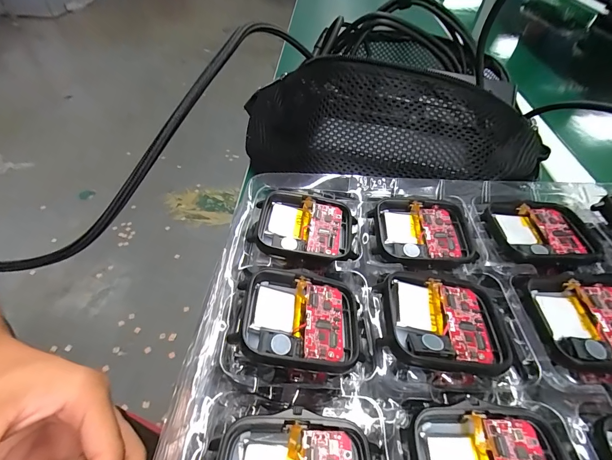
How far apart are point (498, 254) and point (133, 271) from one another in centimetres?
115.1

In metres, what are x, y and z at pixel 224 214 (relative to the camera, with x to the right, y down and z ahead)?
(-0.304, -0.058, 1.259)

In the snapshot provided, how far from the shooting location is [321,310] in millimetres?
130

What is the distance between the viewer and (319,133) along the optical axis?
0.26m

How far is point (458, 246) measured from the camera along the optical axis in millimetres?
157

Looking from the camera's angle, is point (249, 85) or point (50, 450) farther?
point (249, 85)

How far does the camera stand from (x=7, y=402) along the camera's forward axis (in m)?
0.18

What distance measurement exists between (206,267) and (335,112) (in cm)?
96.0

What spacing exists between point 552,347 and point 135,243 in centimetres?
123.3

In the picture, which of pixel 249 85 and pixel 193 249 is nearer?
pixel 193 249

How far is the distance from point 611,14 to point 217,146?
1.30m

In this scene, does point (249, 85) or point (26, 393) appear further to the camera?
point (249, 85)

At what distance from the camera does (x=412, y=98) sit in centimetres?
24.2

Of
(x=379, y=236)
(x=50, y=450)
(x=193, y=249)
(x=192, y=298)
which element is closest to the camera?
(x=379, y=236)

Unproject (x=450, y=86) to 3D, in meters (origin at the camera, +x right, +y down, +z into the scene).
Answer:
(0.101, -0.100, 0.235)

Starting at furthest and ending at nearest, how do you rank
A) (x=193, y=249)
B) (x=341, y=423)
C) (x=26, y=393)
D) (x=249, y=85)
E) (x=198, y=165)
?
(x=198, y=165) > (x=249, y=85) > (x=193, y=249) > (x=26, y=393) > (x=341, y=423)

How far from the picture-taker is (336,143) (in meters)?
0.26

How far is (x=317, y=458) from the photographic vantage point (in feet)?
0.32

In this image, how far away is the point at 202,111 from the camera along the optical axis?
57.16 inches

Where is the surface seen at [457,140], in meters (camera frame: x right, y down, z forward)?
(0.109, -0.064, 0.243)

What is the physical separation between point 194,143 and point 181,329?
844mm

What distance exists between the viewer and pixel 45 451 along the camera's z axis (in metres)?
0.21

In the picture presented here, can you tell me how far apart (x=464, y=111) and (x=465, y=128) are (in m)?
0.01
